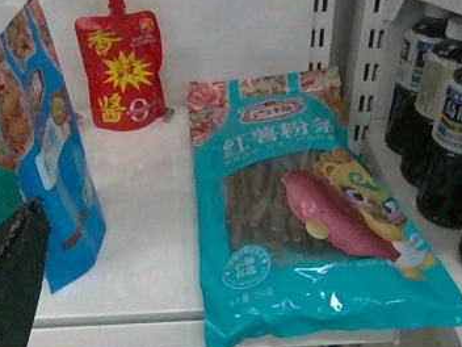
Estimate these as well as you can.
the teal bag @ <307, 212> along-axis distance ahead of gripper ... 281 millimetres
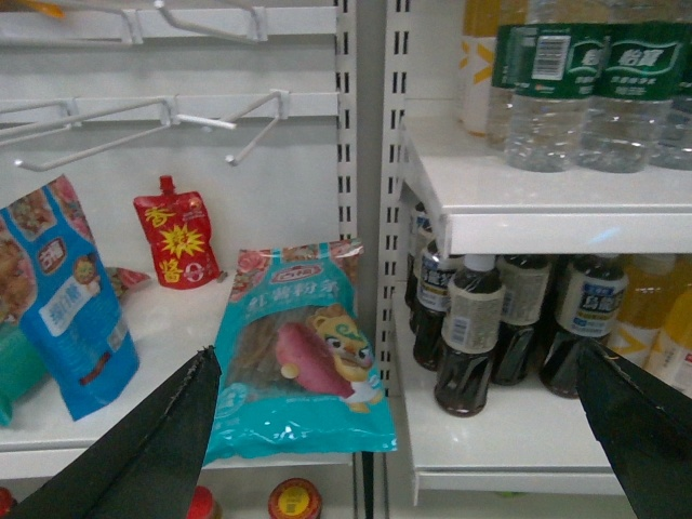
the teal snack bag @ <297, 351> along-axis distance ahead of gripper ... 292 millimetres
